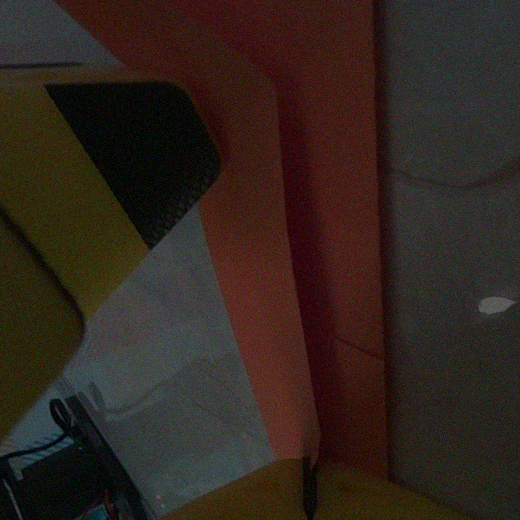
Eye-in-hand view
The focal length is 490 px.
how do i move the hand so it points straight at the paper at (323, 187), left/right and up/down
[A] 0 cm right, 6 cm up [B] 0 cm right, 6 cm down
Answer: A
